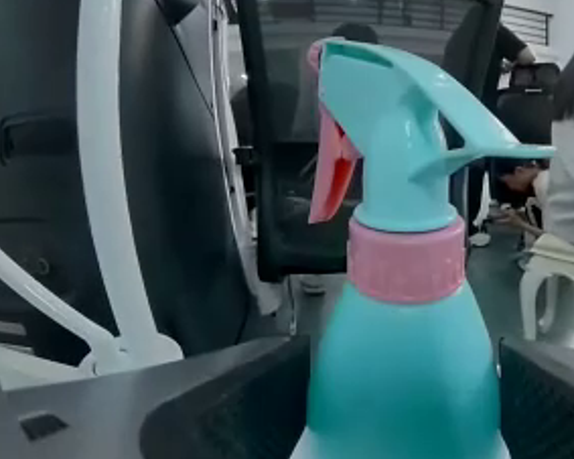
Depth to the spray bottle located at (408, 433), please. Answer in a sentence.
The spray bottle located at (408, 433) has a depth from the camera of 71 millimeters.
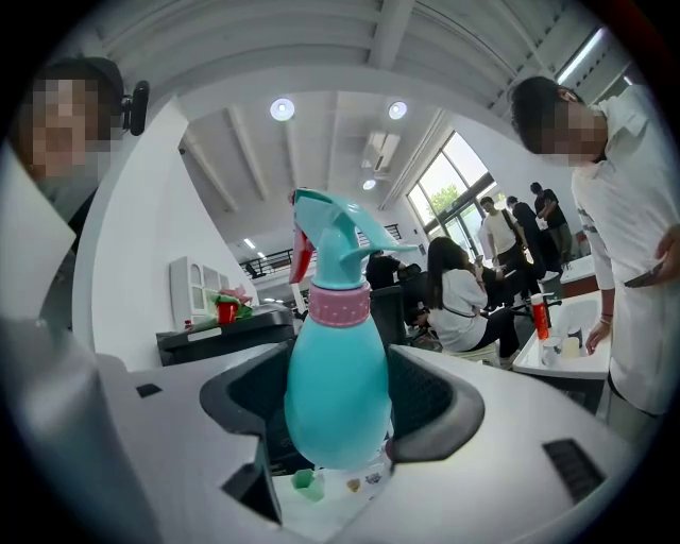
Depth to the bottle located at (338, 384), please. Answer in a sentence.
The bottle located at (338, 384) has a depth from the camera of 71 millimeters.
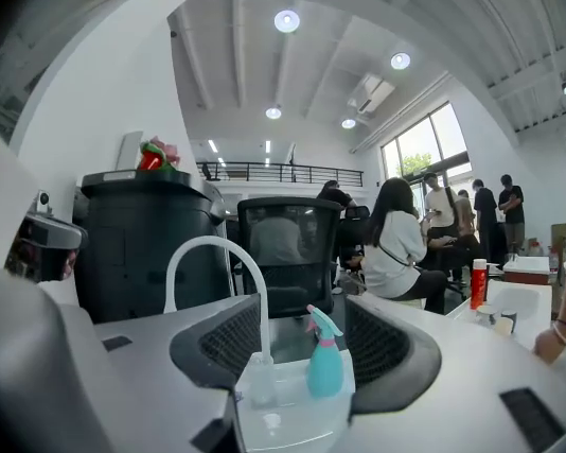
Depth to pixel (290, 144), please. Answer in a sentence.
Pixel (290, 144) has a depth from the camera of 6036 millimeters.
